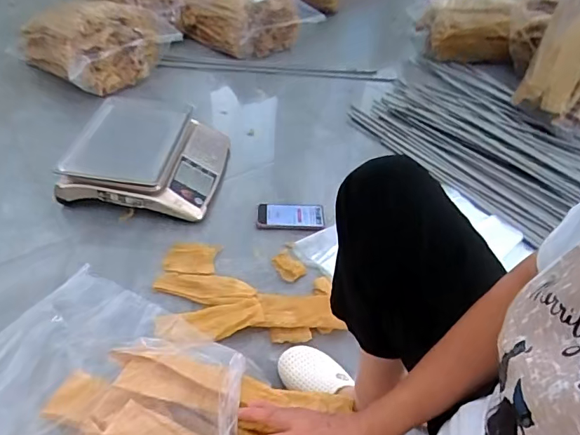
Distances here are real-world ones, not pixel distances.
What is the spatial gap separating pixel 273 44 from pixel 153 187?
0.95m

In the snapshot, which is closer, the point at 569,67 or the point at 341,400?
the point at 341,400

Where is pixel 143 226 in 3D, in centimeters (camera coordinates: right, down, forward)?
(-33.5, 2.0, 104.4)

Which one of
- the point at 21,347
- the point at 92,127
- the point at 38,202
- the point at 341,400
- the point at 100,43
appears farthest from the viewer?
the point at 100,43

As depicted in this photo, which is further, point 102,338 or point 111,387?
point 102,338

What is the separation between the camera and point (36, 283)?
91.6 centimetres

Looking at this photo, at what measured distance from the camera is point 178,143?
1.15 metres

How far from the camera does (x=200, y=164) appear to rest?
1155 millimetres

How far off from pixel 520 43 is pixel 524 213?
0.74 meters

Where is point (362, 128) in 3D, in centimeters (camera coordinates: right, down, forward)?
(21.4, -26.3, 134.0)

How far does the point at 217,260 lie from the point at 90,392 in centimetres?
35.6

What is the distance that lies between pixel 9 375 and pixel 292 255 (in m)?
0.55

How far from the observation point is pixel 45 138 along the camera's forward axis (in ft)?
4.09

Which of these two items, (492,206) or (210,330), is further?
(492,206)

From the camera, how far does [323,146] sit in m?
1.43

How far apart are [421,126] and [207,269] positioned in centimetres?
80.6

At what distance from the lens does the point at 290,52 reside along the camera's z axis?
5.665 feet

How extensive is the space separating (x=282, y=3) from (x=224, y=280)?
47.62 inches

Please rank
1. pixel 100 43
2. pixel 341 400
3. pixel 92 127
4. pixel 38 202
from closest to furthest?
pixel 341 400
pixel 38 202
pixel 92 127
pixel 100 43

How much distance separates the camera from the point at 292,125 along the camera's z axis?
1.41 m

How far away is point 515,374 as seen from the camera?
28.7 centimetres

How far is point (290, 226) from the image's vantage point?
107.1cm

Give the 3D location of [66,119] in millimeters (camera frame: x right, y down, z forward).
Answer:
(-623, -272, 1269)
